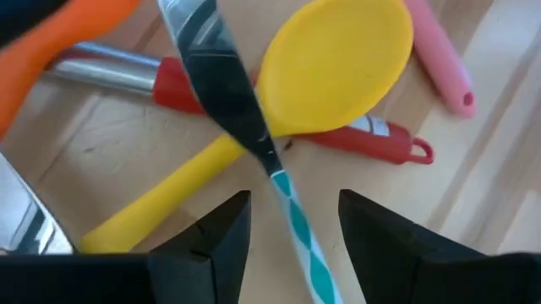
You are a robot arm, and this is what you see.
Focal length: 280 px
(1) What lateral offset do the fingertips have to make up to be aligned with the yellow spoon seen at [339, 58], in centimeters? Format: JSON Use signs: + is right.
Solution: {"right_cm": 1.4}
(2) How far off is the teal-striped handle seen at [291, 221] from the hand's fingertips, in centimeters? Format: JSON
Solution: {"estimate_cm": 0.9}
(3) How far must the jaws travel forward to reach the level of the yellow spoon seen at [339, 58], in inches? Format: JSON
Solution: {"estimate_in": 0.3}
